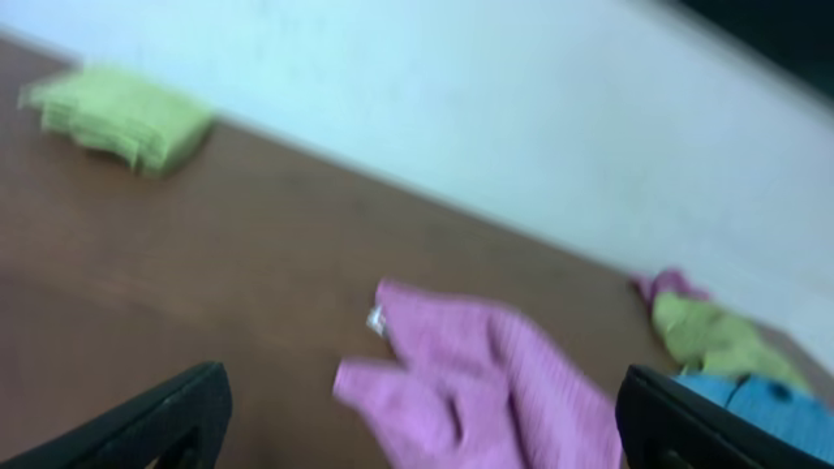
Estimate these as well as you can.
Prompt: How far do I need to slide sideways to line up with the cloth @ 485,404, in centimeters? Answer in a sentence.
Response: To line the gripper up with the cloth @ 485,404, it needs to move 5.3 centimeters to the right.

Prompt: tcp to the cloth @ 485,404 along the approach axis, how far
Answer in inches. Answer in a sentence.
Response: Along the tool axis, the cloth @ 485,404 sits beyond the tool tip by 7.1 inches.

